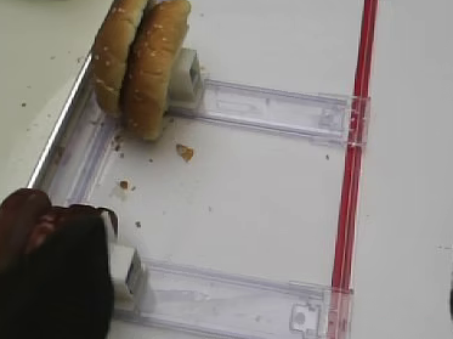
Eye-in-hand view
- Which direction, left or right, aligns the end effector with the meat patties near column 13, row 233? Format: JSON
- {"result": "left"}
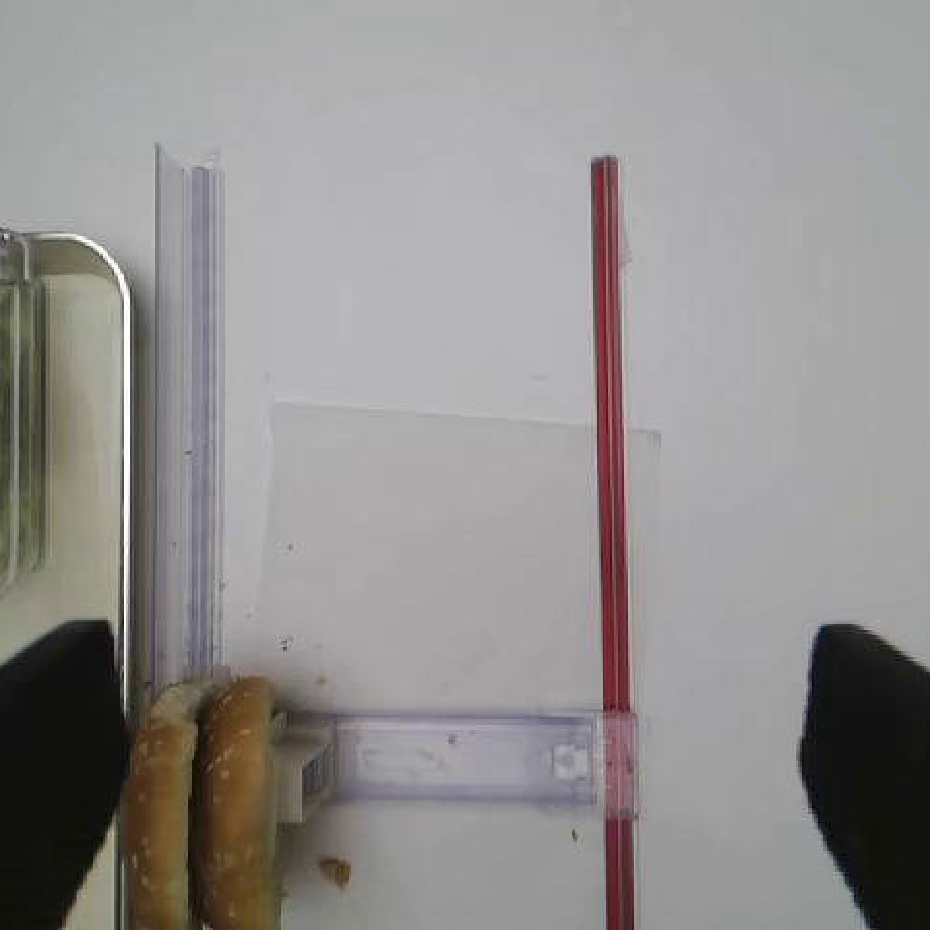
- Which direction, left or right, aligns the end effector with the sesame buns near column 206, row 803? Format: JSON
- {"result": "left"}
